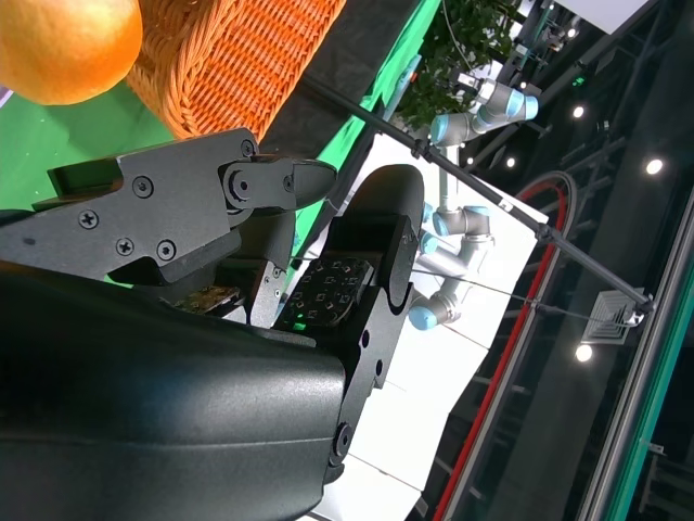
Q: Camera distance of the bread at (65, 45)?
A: 0.13 metres
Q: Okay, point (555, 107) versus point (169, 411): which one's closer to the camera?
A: point (169, 411)
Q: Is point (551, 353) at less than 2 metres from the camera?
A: nope
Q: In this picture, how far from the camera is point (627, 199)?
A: 3.53 metres
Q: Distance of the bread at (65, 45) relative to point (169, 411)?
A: 0.13 metres
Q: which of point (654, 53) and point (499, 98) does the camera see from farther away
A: point (654, 53)
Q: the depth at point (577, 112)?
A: 4.91 metres
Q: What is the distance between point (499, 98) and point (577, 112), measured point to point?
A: 4.46 metres
